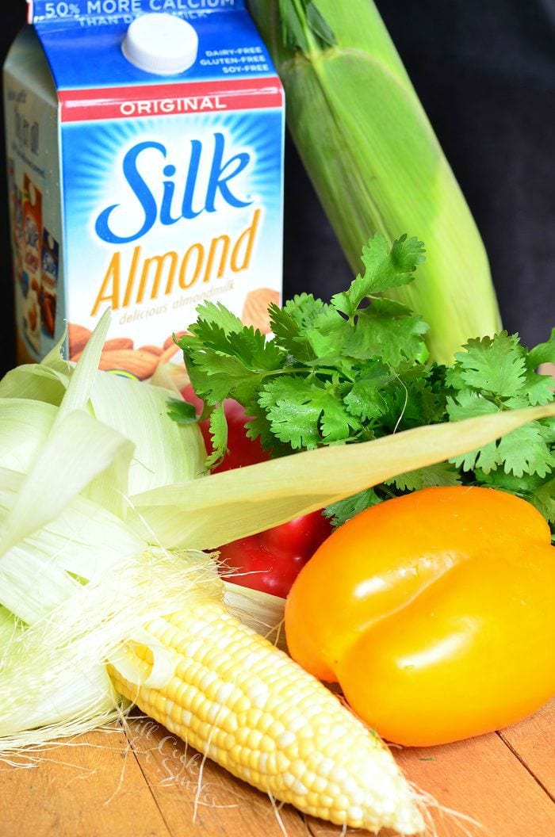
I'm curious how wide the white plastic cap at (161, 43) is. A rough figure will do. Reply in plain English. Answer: roughly 32 millimeters
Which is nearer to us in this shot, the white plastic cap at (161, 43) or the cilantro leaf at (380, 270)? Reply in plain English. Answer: The cilantro leaf is nearer.
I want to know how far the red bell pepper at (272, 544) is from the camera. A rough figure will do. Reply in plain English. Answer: Close to 592 millimeters.
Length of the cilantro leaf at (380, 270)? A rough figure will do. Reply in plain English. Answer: close to 39 millimeters
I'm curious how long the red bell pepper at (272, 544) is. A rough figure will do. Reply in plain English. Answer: It measures roughly 87 millimeters.
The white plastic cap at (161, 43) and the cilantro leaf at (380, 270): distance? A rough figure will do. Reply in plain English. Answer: It's about 177 millimeters.
